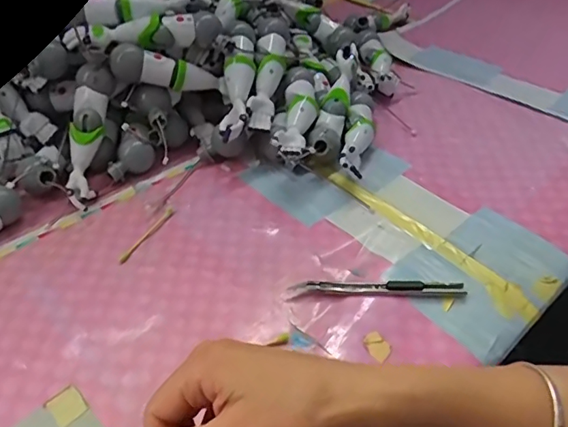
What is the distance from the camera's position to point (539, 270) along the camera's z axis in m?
0.440

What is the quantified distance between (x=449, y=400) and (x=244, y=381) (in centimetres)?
10.2

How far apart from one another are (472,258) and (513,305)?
49mm

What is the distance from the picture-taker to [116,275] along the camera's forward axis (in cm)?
42.7

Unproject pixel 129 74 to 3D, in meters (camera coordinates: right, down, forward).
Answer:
(-0.152, -0.137, 0.510)

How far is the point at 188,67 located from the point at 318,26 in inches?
8.02

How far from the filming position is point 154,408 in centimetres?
26.2

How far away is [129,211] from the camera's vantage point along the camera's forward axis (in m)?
0.488

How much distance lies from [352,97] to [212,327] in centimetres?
31.2

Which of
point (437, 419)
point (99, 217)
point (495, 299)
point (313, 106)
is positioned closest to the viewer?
point (437, 419)

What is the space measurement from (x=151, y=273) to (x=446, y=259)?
0.811 ft

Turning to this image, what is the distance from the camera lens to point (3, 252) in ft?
1.474

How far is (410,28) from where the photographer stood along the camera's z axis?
2.587ft

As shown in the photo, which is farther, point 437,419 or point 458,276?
point 458,276

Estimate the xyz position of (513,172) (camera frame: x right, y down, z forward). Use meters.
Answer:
(0.230, -0.040, 0.519)

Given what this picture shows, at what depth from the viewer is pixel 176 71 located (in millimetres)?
523

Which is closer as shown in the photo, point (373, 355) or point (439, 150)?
point (373, 355)

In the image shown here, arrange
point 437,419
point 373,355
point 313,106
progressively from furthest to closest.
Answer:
point 313,106, point 373,355, point 437,419

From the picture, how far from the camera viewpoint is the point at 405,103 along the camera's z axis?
2.047 ft

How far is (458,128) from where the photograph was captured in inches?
22.67

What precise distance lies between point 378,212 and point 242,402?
27.8cm

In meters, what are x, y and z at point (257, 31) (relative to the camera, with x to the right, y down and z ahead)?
(-0.030, -0.201, 0.573)

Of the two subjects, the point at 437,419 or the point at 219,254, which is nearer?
the point at 437,419
